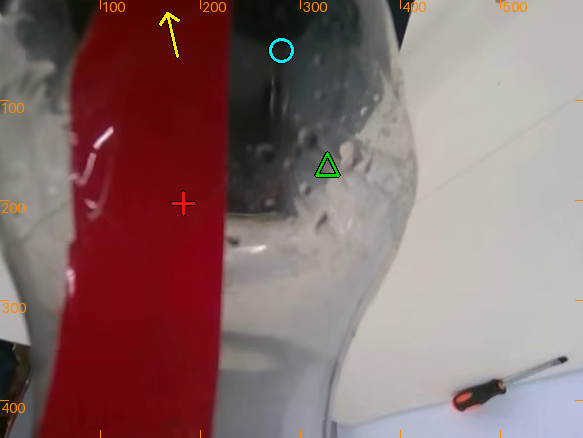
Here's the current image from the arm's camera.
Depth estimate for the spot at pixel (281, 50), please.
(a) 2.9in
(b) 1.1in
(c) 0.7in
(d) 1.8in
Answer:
a
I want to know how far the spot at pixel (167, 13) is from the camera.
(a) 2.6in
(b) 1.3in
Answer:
a
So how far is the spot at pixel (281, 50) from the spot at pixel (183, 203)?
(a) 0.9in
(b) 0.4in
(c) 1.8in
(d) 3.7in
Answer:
c
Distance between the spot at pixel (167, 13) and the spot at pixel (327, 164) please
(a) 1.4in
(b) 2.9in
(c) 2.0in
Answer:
c
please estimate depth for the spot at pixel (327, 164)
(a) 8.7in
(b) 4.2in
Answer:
b
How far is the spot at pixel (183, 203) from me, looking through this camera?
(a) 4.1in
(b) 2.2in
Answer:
a
